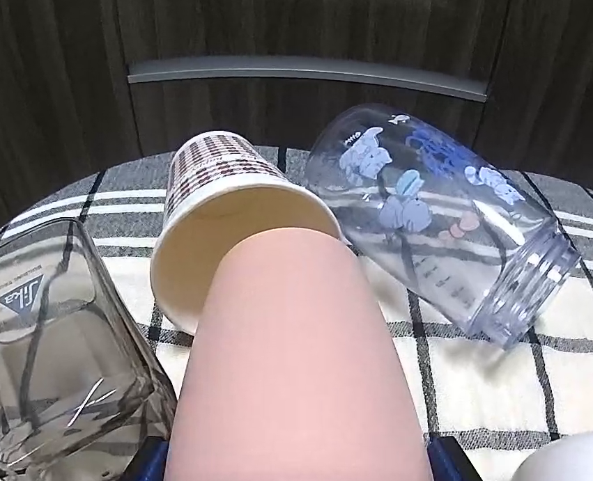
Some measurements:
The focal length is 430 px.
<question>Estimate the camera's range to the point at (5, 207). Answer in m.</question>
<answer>Its depth is about 0.837 m.</answer>
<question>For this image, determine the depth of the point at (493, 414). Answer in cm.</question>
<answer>I'd say 15.3 cm.</answer>
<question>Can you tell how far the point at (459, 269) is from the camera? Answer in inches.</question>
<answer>It's 6.1 in away.</answer>
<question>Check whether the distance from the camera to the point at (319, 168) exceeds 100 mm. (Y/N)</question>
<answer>Y</answer>
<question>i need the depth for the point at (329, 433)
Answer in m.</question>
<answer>0.080 m, roughly.</answer>
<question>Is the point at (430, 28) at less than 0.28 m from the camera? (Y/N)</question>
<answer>N</answer>
